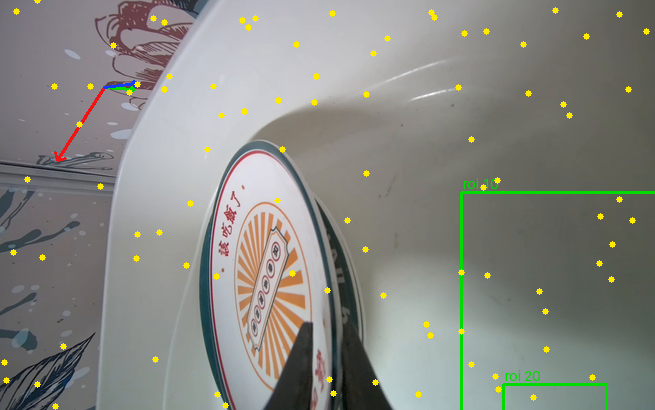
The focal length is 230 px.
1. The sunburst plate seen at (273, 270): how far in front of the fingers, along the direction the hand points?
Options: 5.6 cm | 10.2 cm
5.6 cm
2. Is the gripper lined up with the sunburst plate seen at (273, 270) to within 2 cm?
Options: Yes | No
No
